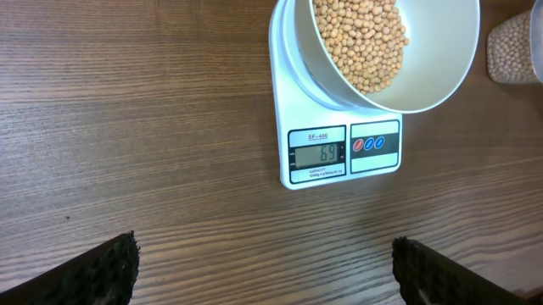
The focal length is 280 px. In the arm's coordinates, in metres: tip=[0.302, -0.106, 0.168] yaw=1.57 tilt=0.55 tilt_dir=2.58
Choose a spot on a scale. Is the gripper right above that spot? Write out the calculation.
Scale: at (340, 136)
Spot straight below the gripper: (212, 186)
Gap right in the image ≈ 0.129 m
Gap up in the image ≈ 0.051 m
Image right, in the arm's axes = (cos(yaw), sin(yaw)) = (cos(1.57), sin(1.57)) = (0.001, 1.000)
Image up, in the arm's axes = (-sin(yaw), cos(yaw)) = (-1.000, 0.001)
Move = gap right × image right + gap up × image up = 0.129 × (0.001, 1.000) + 0.051 × (-1.000, 0.001) = (-0.051, 0.129) m
New position = tip + move = (0.302, -0.106) + (-0.051, 0.129) = (0.251, 0.023) m
Distance to move = √((-0.051)² + 0.129²) = 0.139 m
Lined up (within 0.02 m)? 0.139 ≥ 0.02, so no
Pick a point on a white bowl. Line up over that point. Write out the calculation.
White bowl: at (442, 21)
Spot straight below the gripper: (212, 186)
Gap right in the image ≈ 0.202 m
Gap up in the image ≈ 0.160 m
Image right, in the arm's axes = (cos(yaw), sin(yaw)) = (cos(1.57), sin(1.57)) = (0.001, 1.000)
Image up, in the arm's axes = (-sin(yaw), cos(yaw)) = (-1.000, 0.001)
Move = gap right × image right + gap up × image up = 0.202 × (0.001, 1.000) + 0.160 × (-1.000, 0.001) = (-0.160, 0.202) m
New position = tip + move = (0.302, -0.106) + (-0.160, 0.202) = (0.142, 0.096) m
Distance to move = √((-0.160)² + 0.202²) = 0.258 m
Lined up before the move (within 0.02 m)? 0.258 ≥ 0.02, so no
